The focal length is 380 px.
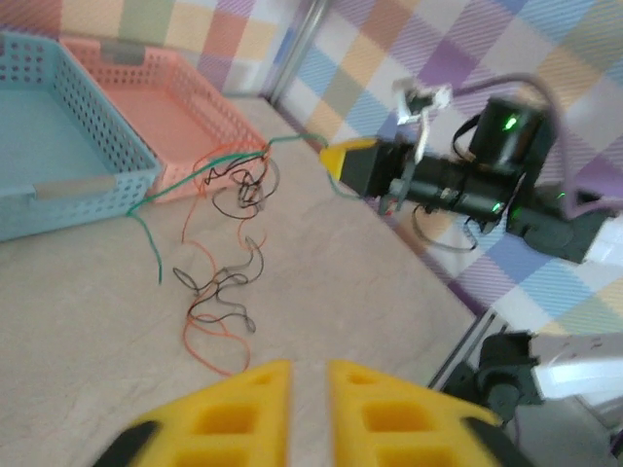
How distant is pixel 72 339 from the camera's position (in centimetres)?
36.9

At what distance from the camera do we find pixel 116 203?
1.536ft

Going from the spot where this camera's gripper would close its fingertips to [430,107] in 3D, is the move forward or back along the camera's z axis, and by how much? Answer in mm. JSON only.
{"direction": "forward", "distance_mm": 273}

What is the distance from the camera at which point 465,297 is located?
32.46 inches

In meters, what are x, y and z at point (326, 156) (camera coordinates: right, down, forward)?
(0.023, -0.087, 0.424)

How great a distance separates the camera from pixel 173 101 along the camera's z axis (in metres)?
0.734

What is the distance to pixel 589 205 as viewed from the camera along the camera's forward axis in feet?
1.164

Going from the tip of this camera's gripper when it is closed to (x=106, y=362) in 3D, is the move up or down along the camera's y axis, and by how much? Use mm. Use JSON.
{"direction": "down", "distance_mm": 89}

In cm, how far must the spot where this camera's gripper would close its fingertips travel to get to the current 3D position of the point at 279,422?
2.8

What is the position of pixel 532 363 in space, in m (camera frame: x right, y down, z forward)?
(0.262, 0.149, 0.437)

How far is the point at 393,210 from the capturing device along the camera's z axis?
0.397 metres

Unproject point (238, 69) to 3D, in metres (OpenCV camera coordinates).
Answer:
(-0.155, -0.382, 0.880)

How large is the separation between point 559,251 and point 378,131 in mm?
568

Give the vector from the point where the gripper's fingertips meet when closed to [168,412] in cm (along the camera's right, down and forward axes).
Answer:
(-2.5, -0.4, -2.6)

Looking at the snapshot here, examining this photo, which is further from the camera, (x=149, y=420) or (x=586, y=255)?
(x=586, y=255)

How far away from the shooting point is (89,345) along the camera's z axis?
37.2 cm

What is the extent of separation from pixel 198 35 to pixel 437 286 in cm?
68.2

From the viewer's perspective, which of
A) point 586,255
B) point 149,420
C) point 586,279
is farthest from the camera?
point 586,279

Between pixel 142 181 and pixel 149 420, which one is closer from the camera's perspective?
pixel 149 420

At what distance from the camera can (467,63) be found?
0.725m

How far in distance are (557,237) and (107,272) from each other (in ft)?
1.556

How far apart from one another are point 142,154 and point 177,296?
185 mm

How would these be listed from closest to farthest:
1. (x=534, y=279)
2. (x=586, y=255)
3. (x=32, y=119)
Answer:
(x=586, y=255), (x=32, y=119), (x=534, y=279)

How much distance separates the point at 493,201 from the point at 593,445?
55.8 cm

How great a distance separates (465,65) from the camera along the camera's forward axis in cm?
72.8

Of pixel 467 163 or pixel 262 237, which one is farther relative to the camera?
pixel 262 237

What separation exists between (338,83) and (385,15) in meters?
0.174
